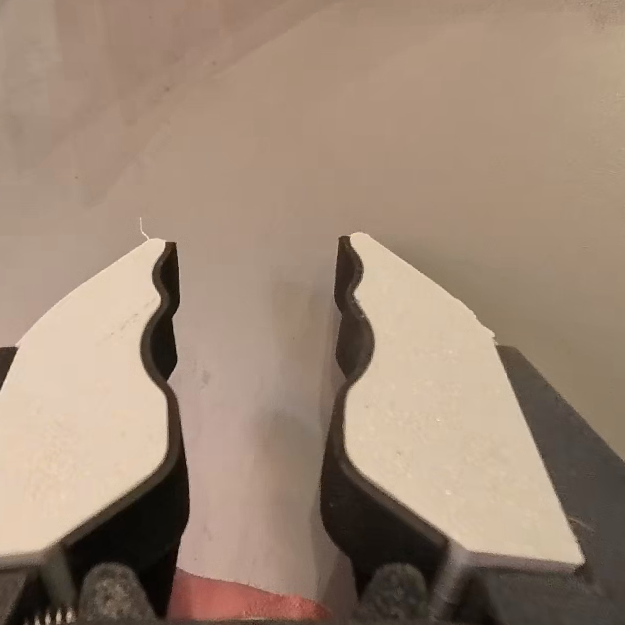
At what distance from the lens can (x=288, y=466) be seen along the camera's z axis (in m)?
0.15

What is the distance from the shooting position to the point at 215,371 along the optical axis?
0.533ft

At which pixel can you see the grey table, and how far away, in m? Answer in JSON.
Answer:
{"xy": [523, 129], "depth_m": 0.146}

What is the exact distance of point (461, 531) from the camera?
6.7 cm

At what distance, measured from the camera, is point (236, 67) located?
0.614ft

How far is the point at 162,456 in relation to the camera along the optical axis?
7.2 centimetres

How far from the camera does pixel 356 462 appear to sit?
0.07 metres

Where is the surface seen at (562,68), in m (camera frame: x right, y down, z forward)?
(0.064, -0.064, 0.147)

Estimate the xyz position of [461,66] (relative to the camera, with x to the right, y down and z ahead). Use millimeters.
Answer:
(41, -70, 157)

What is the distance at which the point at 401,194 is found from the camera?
0.506 ft

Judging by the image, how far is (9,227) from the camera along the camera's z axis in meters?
0.21
